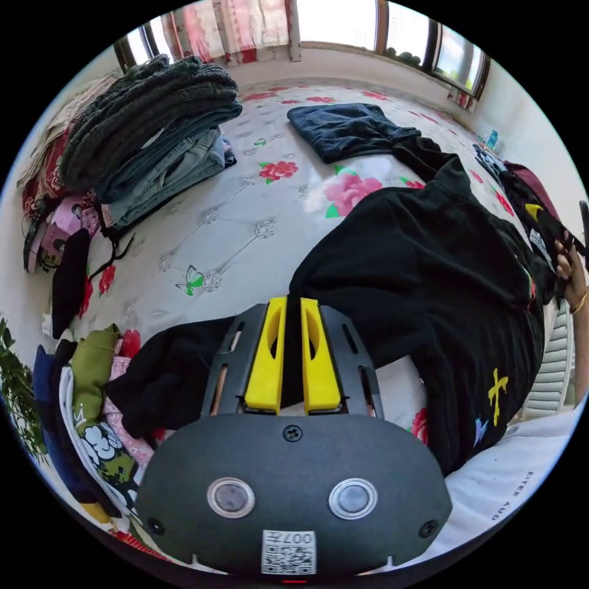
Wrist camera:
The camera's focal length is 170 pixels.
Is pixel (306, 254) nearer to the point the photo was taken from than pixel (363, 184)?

Yes

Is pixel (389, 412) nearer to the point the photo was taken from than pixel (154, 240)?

Yes

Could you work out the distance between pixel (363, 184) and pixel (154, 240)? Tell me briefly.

Roughly 450mm in a straight line.

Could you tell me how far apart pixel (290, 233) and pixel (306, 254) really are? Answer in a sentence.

I'd say 46mm.

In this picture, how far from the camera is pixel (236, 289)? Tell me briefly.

Maybe 242mm.

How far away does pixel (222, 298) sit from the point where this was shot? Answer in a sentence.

It's 239mm away.

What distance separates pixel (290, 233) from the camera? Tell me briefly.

Close to 264mm.

